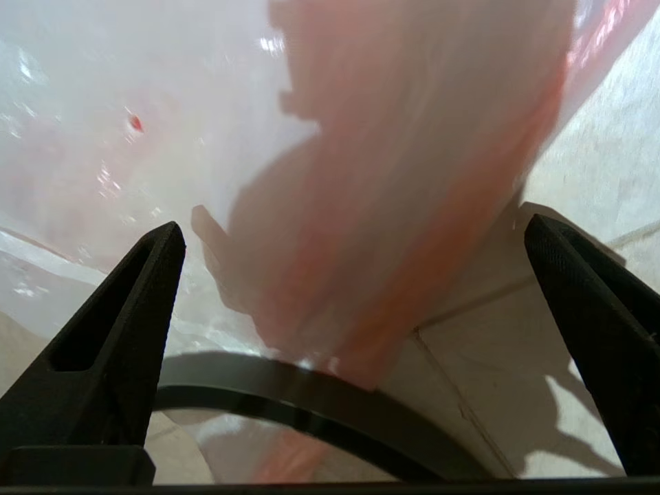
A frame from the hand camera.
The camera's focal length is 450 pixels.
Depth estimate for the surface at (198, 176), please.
Roughly 6.9 in from the viewpoint.
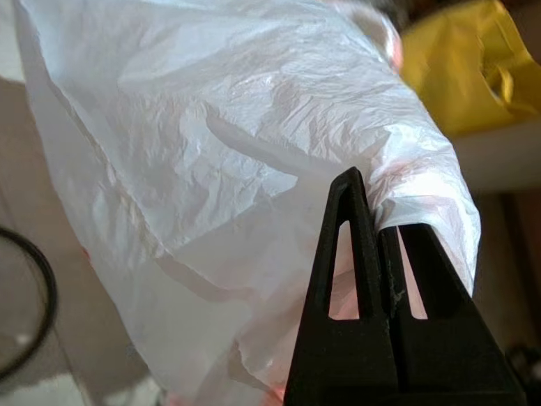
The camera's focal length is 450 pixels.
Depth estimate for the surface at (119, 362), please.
Roughly 33.6 in from the viewpoint.
